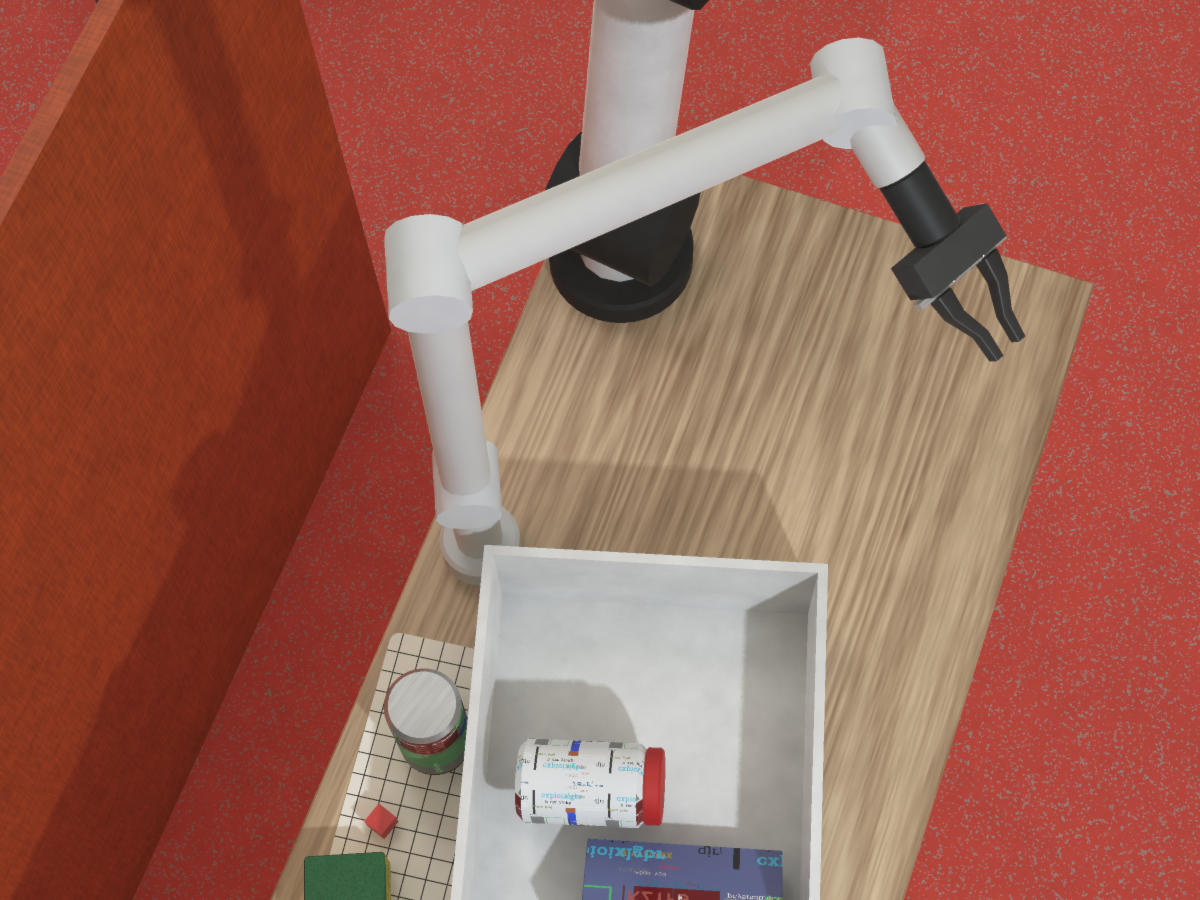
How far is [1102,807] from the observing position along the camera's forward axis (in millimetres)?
2465

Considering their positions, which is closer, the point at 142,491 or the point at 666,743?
the point at 666,743

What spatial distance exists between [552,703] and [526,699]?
24 mm

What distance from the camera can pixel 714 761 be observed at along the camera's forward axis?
1.77 metres

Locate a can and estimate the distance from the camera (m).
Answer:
[427, 720], 1.667 m

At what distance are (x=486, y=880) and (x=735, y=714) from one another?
0.876 feet

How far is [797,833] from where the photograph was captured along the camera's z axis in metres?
1.74

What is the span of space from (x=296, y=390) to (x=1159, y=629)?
114.5 cm

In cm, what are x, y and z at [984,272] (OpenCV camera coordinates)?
(29.9, -13.8, 153.6)

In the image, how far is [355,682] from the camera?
2.55 metres

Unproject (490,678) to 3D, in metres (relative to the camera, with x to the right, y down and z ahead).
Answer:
(-0.098, 0.204, 1.758)

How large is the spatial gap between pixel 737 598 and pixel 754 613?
3.8 cm

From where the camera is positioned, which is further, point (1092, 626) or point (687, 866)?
point (1092, 626)

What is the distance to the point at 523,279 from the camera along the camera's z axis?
9.081 ft

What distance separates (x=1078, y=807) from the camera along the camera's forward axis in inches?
97.06

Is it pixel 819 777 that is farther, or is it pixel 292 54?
pixel 292 54

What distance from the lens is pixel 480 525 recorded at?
67.30 inches

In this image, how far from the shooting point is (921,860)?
2445 millimetres
